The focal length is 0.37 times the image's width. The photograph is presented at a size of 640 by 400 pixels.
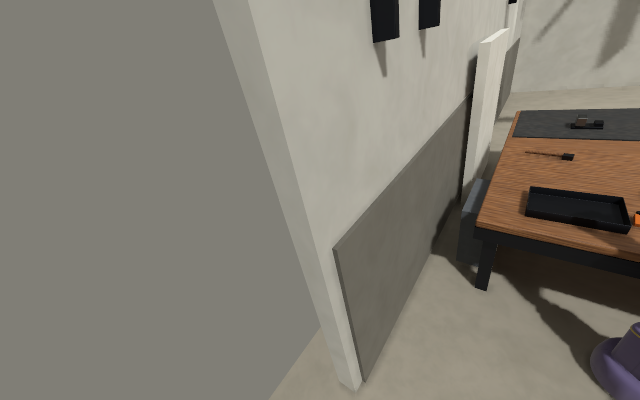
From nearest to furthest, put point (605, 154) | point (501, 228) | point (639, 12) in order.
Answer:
point (501, 228), point (605, 154), point (639, 12)

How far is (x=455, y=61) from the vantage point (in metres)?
2.298

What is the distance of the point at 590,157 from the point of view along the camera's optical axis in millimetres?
2384

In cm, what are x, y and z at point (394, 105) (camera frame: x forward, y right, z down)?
(147.0, 43.8, -55.5)

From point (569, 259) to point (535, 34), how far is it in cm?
766.6

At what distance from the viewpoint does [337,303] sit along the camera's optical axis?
1380 millimetres

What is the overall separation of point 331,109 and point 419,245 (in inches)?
73.20

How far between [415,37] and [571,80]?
801.9 cm

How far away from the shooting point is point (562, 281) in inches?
90.48

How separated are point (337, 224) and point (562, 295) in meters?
2.370

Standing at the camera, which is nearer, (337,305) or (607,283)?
(337,305)

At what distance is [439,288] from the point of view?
248.0cm

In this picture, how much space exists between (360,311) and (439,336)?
3.345ft

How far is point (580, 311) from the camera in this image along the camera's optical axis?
205.8 centimetres

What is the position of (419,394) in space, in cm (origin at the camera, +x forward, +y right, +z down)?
(180.5, 71.8, 140.3)

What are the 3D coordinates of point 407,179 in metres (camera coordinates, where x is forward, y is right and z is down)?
(1.799, 0.629, -0.147)

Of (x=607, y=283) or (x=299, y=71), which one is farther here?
(x=607, y=283)

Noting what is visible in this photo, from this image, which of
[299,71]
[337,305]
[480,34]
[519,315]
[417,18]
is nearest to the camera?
[299,71]

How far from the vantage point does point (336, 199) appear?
1174mm

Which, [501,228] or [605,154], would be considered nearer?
[501,228]

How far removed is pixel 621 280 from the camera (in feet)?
7.227

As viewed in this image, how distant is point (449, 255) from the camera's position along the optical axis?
9.176 feet

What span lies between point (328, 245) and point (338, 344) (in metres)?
0.788
